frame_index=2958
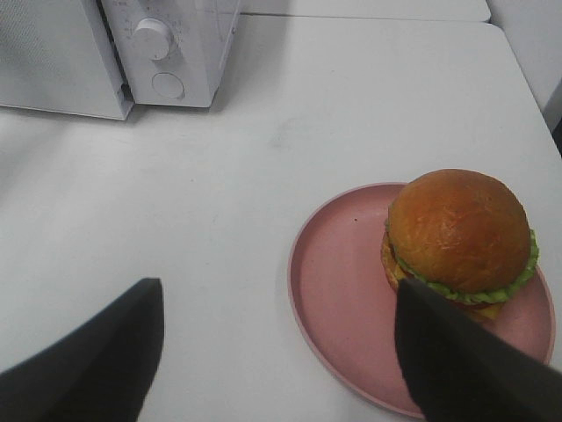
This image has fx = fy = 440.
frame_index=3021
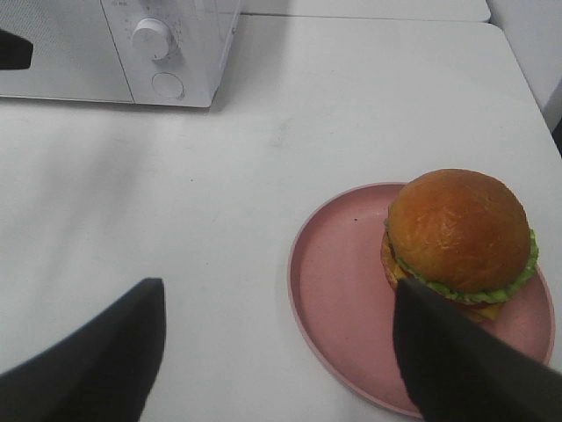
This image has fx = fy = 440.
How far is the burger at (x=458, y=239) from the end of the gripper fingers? Approx. 19.3 cm.
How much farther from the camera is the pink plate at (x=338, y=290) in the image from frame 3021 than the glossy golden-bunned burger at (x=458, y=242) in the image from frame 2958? 9.7 cm.
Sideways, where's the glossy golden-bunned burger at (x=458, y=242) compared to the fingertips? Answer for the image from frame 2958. Right by 11.4 cm.
